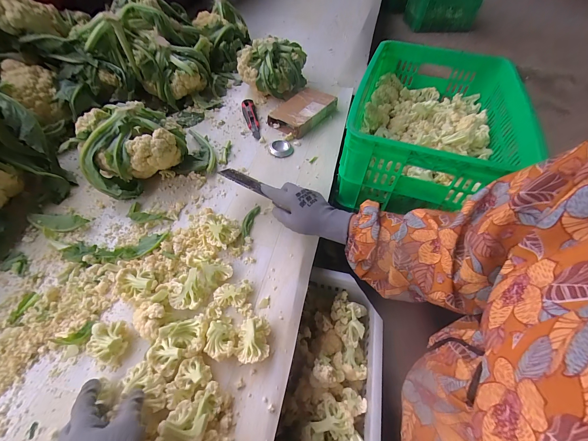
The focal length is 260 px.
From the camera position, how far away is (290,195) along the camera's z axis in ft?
1.56

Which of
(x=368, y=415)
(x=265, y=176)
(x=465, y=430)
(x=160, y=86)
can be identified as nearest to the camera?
(x=465, y=430)

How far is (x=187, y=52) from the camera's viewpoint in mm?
820

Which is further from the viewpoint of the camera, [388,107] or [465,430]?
[388,107]

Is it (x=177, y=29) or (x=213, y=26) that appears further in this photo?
(x=213, y=26)

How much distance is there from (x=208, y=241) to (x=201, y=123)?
1.426 ft

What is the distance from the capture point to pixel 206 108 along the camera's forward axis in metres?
0.81

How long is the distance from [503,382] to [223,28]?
1.41 meters

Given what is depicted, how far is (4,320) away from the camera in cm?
41.9

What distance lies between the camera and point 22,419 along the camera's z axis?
1.153 ft

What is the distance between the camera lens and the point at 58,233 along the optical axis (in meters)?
0.52

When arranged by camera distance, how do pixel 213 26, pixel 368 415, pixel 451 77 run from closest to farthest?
1. pixel 368 415
2. pixel 451 77
3. pixel 213 26

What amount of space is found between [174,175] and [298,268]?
0.37 metres

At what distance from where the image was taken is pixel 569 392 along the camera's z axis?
13.9 cm

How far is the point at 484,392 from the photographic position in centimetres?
20.9

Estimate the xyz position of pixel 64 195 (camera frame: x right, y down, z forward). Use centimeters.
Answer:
(-49.4, -5.4, 57.0)

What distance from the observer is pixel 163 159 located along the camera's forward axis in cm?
54.7

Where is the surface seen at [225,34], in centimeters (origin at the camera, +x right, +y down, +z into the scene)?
(-29.5, -79.7, 113.2)

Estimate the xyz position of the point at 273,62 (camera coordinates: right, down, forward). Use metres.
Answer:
(-0.070, -0.534, 0.896)

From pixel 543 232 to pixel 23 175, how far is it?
2.866 ft

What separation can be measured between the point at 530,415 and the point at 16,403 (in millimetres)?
576

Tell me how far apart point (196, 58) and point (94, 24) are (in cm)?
25.7
